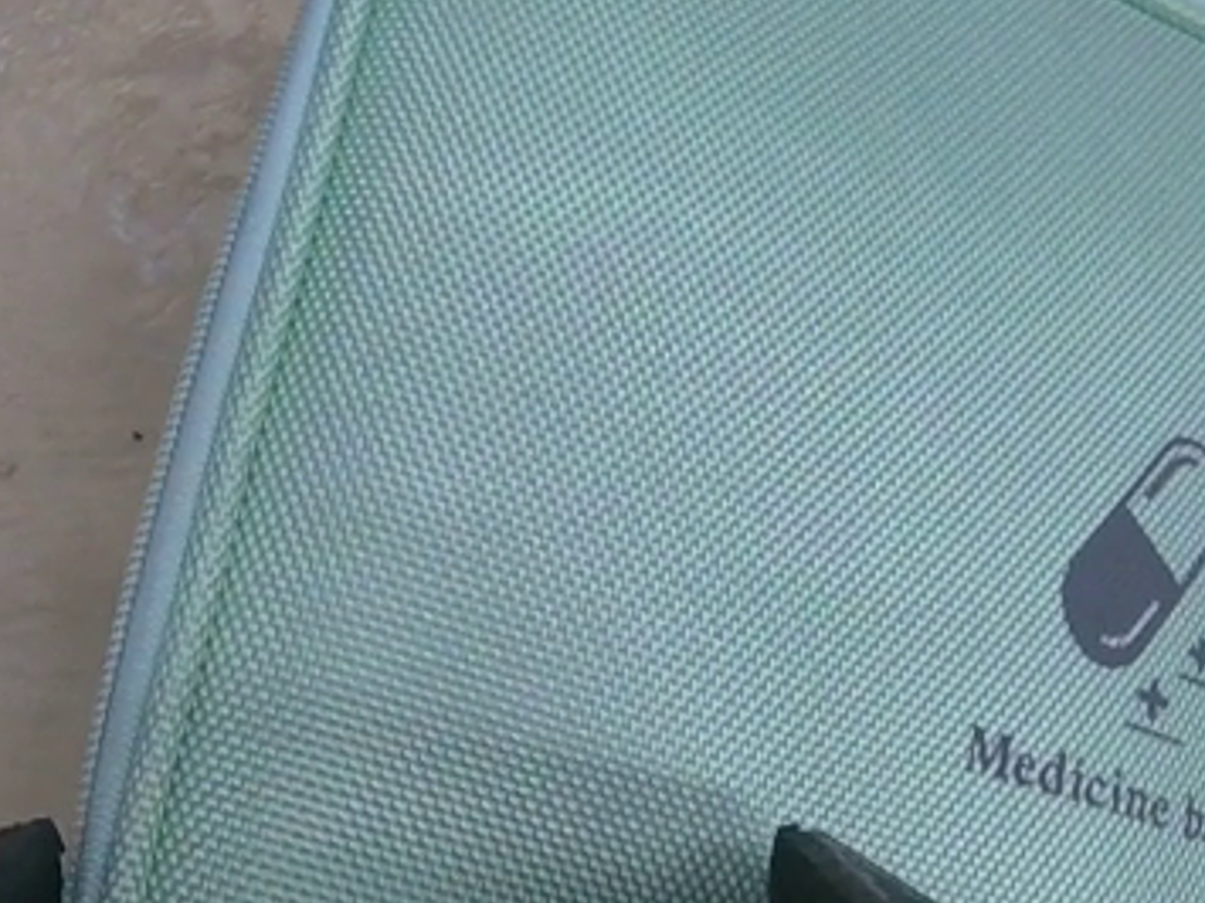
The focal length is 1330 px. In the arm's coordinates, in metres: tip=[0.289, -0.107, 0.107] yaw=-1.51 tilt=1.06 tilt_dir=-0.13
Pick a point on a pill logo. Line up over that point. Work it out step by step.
Pill logo: at (1132, 572)
Where the gripper would land: (413, 854)
Gap right in the image: about 0.101 m
Gap up in the image: about 0.040 m
Image right, in the arm's axes = (cos(yaw), sin(yaw)) = (cos(-1.51), sin(-1.51)) = (0.061, -0.998)
Image up, in the arm's axes = (-sin(yaw), cos(yaw)) = (0.998, 0.061)
Move = gap right * image right + gap up * image up = 0.101 * (0.061, -0.998) + 0.040 * (0.998, 0.061) = (0.046, -0.098) m
Goal = tip + move = (0.289, -0.107) + (0.046, -0.098) = (0.335, -0.205) m
Distance to move = sqrt(0.046^2 + (-0.098)^2) = 0.108 m
Already lined up (within 0.02 m)? 0.108 >= 0.02, so no
